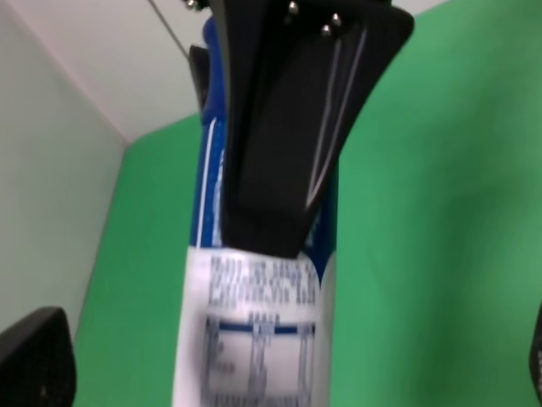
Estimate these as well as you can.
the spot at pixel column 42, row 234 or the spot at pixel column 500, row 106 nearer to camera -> the spot at pixel column 500, row 106
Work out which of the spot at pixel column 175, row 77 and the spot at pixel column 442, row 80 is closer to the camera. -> the spot at pixel column 442, row 80
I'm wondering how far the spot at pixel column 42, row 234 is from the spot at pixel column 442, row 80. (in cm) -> 45.5 cm
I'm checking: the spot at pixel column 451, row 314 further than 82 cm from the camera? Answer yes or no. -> no
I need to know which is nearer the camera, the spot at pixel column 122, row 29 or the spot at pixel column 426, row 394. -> the spot at pixel column 426, row 394
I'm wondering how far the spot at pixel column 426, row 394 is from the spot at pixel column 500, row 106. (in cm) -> 26.2 cm
